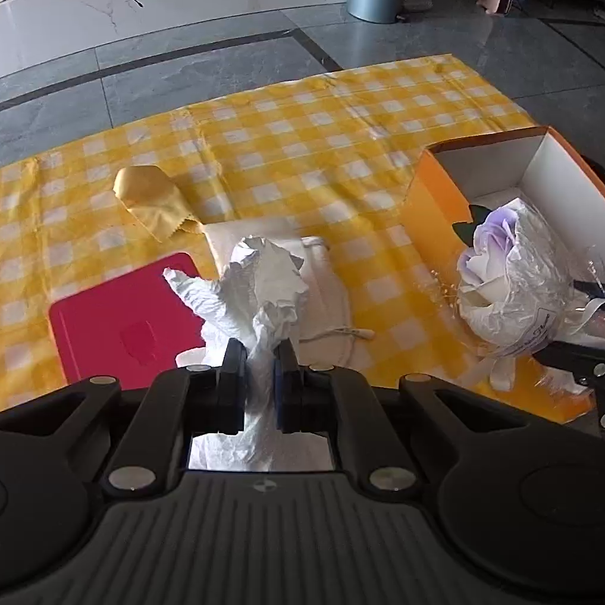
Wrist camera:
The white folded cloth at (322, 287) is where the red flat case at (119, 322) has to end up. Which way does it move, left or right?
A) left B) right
B)

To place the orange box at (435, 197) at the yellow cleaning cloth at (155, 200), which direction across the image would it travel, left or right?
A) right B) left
B)

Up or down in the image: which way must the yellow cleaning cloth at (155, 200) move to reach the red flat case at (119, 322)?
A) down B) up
A)

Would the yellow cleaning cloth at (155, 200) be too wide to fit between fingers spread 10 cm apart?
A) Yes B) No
B)

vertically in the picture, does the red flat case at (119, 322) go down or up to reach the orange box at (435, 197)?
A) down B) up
B)

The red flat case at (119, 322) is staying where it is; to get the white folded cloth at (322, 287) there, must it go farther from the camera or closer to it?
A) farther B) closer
B)

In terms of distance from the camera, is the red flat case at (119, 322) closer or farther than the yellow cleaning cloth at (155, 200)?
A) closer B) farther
A)

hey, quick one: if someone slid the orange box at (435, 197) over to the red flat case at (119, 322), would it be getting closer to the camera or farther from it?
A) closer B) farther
A)

